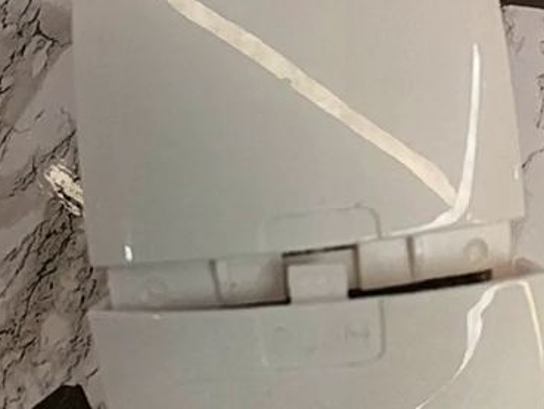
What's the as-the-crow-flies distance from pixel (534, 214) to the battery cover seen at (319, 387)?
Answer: 174 mm
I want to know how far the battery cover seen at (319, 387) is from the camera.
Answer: 54 mm
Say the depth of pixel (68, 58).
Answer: 188 mm
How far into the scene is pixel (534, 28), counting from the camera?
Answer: 211 mm
